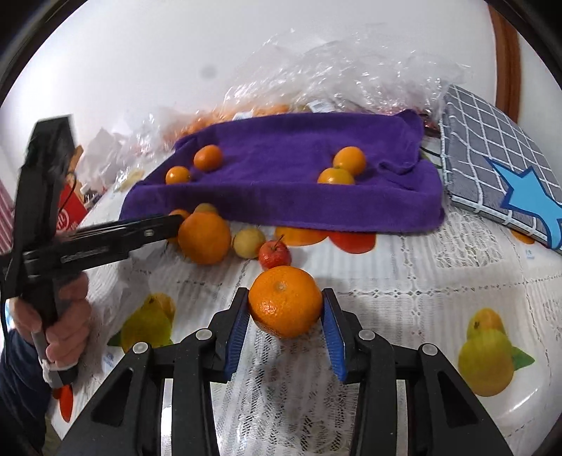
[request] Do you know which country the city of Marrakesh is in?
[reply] Marrakesh is in Morocco.
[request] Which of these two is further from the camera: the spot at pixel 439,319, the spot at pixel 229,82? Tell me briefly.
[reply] The spot at pixel 229,82 is more distant.
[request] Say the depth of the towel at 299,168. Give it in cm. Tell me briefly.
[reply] Roughly 23.9 centimeters from the viewpoint.
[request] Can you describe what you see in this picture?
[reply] Round orange fruits and some smaller fruits lie on and around a purple cloth-like platform on a table, with black gripper jaws in front and a hand holding a black device at the left.
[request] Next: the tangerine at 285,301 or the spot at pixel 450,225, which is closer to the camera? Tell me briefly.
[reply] Closer: the tangerine at 285,301
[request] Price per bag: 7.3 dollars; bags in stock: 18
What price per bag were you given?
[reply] The price per bag is 7.3 dollars.
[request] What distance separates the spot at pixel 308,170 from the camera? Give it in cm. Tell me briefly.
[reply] Roughly 23.3 centimeters.
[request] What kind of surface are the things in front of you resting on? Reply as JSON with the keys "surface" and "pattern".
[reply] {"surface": "table with a pale covering", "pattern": "printed fruit"}
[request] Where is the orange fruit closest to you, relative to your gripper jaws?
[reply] Between the jaw tips
